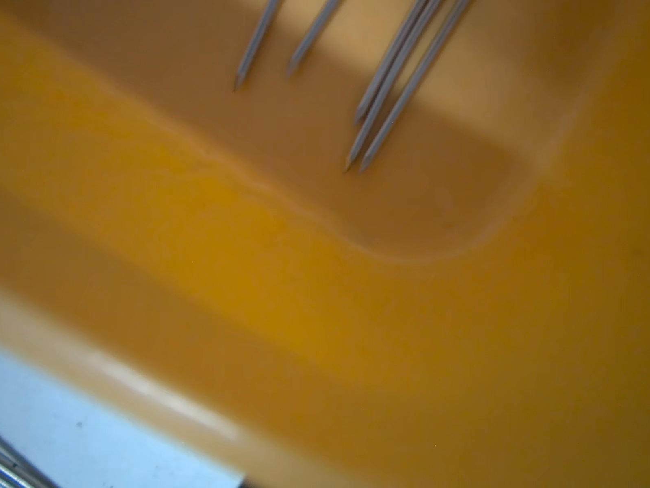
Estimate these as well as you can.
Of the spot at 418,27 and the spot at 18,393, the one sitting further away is the spot at 18,393.
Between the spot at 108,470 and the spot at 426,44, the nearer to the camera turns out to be the spot at 426,44.
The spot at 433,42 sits 2.7 inches from the camera.
